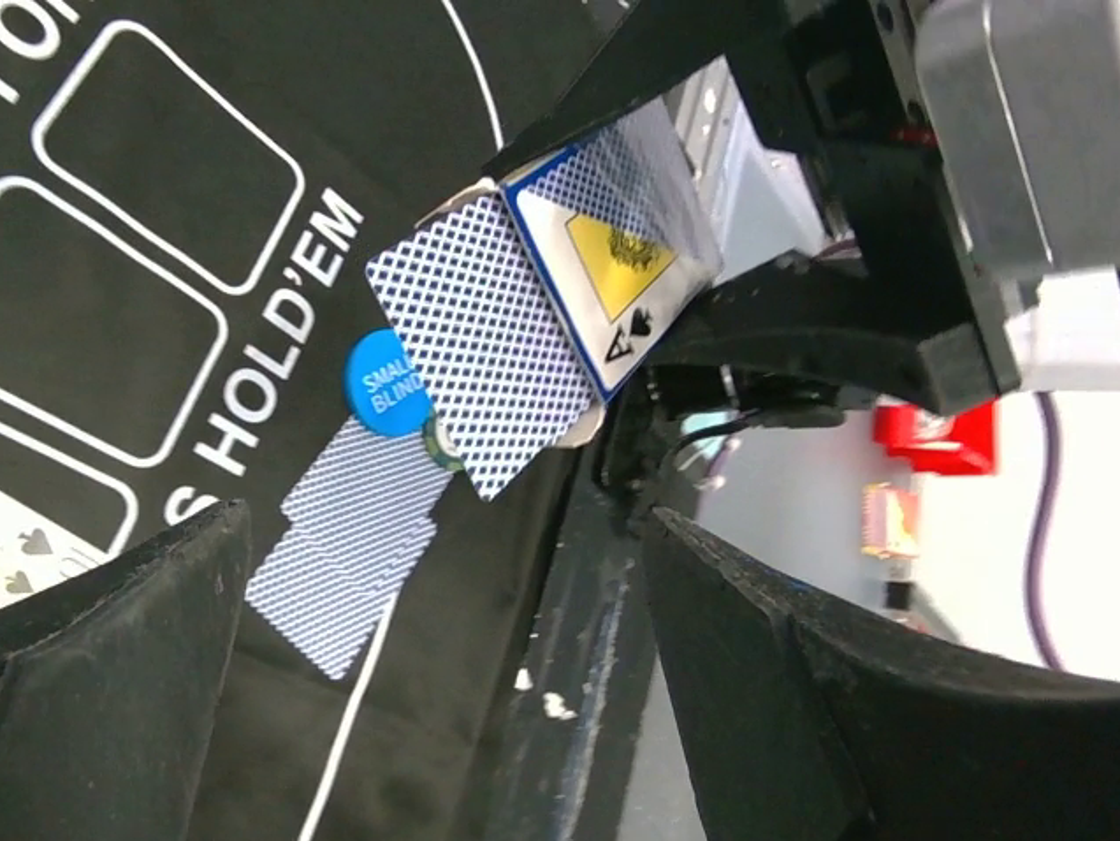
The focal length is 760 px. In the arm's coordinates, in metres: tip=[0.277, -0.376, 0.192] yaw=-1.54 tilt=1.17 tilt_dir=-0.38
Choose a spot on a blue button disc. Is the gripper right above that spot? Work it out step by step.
Blue button disc: pixel (387, 377)
Spot straight below the gripper: (123, 522)
Error right in the picture ≈ 0.113 m
Error up in the picture ≈ 0.068 m
Picture right, in the arm's axes = (cos(yaw), sin(yaw)) = (cos(-1.54), sin(-1.54)) = (0.031, -1.000)
Picture up, in the arm's axes = (-sin(yaw), cos(yaw)) = (1.000, 0.031)
Move = error right × picture right + error up × picture up = 0.113 × (0.031, -1.000) + 0.068 × (1.000, 0.031) = (0.072, -0.111) m
Goal = tip + move = (0.277, -0.376) + (0.072, -0.111) = (0.349, -0.487) m
Length of the move = √(0.072² + (-0.111)²) = 0.132 m
Lined up (within 0.02 m)? 0.132 ≥ 0.02, so no
